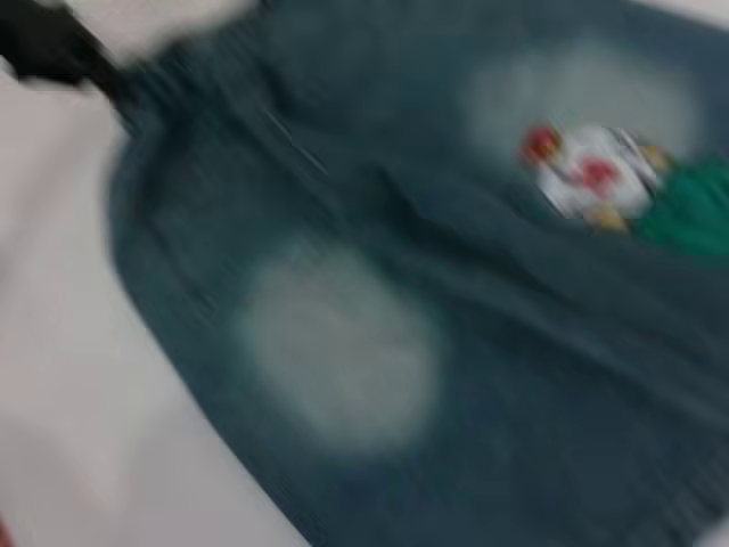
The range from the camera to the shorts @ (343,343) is 392 mm.
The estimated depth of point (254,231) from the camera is 465 mm.
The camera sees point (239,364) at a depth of 412 mm.
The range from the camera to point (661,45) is 410 mm.
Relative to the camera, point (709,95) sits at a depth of 378 mm.
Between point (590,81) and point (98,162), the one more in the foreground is point (590,81).
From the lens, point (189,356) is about 432 mm away.
